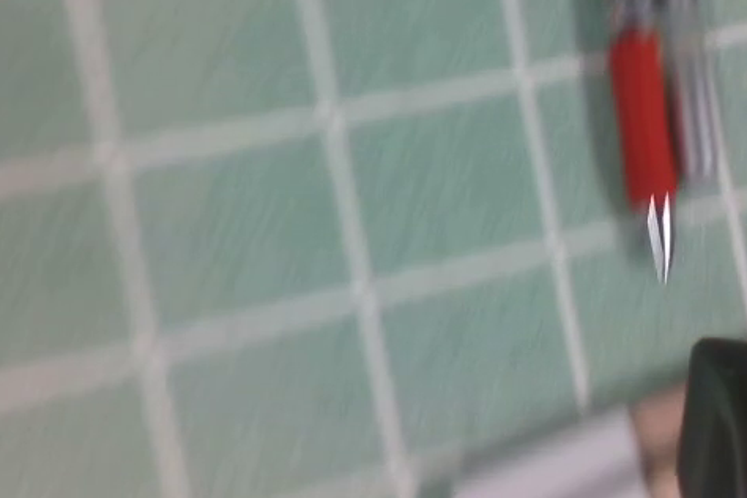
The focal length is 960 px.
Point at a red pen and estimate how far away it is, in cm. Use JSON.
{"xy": [654, 147], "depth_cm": 24.6}
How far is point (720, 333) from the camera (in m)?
0.255
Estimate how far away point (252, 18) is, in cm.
23.3
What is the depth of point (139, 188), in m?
0.224
